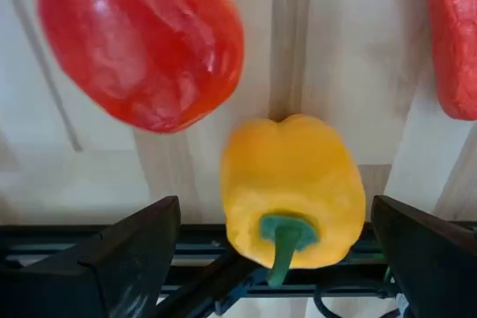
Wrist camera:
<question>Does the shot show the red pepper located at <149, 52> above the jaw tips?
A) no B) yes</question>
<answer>B</answer>
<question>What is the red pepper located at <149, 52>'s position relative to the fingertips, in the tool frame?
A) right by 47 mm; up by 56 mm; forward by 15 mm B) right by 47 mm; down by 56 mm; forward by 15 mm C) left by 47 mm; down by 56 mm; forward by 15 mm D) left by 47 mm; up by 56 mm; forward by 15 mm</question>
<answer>D</answer>
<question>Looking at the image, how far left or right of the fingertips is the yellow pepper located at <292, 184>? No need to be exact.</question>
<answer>Right by 6 mm.</answer>
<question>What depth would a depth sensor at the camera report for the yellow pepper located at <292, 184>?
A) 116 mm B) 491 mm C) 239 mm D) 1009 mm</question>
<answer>A</answer>
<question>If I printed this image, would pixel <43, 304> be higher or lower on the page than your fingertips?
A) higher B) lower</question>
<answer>B</answer>
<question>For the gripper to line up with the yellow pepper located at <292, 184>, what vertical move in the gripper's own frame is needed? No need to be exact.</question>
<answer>Up by 6 mm.</answer>
